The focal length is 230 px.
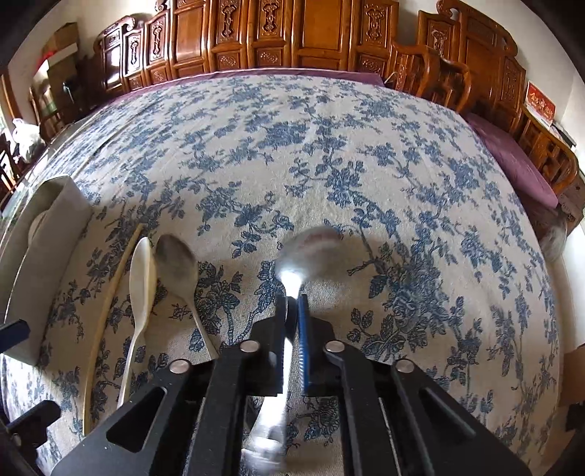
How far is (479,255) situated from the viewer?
15.0 cm

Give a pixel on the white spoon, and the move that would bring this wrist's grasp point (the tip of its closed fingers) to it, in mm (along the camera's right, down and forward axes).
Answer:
(141, 289), offset (-99, -9, -8)

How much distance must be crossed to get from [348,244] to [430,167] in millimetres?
160

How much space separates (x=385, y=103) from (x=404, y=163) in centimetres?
19.4

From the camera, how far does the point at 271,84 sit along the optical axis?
1.155ft

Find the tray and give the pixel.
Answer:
(37, 238)

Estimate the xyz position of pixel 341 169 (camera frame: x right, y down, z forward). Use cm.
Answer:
(4.8, -7.4, 20.2)

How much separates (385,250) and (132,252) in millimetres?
199

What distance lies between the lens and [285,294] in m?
0.14

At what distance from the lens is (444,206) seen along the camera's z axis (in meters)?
0.18

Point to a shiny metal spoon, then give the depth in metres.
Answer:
[311, 242], 0.139 metres

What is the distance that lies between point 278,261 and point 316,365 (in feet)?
0.27

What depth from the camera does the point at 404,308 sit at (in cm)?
13.0

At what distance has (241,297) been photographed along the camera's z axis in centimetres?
13.6

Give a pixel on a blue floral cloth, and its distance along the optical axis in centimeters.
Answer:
(329, 154), 21.4 centimeters

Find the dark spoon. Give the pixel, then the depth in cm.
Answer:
(177, 264), 13.9 cm

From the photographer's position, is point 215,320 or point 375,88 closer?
point 215,320

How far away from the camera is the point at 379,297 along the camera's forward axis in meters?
0.14

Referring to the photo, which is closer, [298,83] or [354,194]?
[354,194]

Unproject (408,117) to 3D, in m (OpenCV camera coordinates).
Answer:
(0.190, -0.210, 0.285)

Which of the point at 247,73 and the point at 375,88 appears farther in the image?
the point at 247,73

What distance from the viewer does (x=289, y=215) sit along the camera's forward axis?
0.558ft
